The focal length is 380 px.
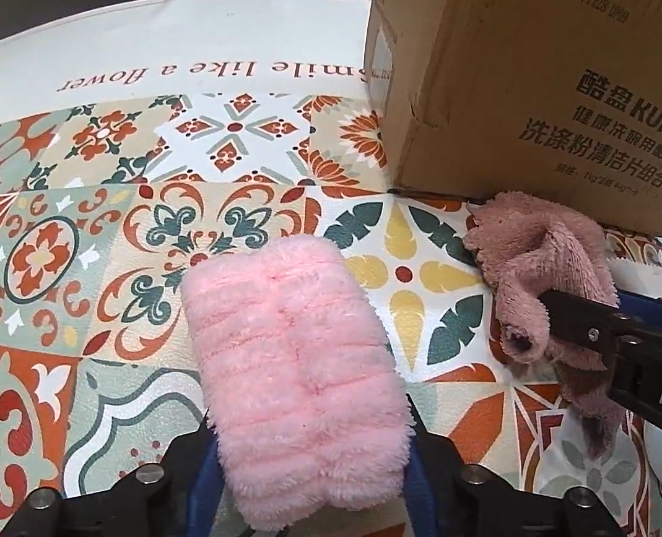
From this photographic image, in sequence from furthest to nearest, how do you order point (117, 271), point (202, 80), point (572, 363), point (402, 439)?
1. point (202, 80)
2. point (117, 271)
3. point (572, 363)
4. point (402, 439)

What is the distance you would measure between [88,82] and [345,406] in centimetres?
32.7

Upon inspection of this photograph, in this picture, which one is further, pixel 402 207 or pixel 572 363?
pixel 402 207

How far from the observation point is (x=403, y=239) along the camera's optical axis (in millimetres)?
179

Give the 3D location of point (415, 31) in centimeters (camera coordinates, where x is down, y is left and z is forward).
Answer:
(-10.2, -3.7, 13.7)

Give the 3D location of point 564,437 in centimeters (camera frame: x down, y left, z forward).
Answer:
(7.1, -10.5, 13.3)

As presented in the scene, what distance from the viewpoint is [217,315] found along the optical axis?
100 mm

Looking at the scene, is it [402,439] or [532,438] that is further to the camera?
[532,438]

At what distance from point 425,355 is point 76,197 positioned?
0.20 meters

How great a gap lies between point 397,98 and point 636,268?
18.5cm

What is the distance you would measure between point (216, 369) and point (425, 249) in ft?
0.39

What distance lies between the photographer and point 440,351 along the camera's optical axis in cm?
15.0

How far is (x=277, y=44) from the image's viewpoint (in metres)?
0.29

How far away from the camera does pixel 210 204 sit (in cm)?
18.0

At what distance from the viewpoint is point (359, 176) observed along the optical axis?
19.9 centimetres

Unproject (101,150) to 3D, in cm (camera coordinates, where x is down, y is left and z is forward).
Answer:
(-7.7, 14.1, 19.8)

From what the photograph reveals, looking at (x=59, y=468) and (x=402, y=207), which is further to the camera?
(x=402, y=207)

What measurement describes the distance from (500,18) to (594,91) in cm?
5.9

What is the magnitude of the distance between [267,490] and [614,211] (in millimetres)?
243

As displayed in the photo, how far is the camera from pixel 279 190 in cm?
18.8

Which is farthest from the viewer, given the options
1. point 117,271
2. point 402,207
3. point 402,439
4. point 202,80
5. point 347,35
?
point 347,35

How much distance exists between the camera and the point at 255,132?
0.21 m

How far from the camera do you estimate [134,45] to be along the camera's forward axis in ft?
0.94
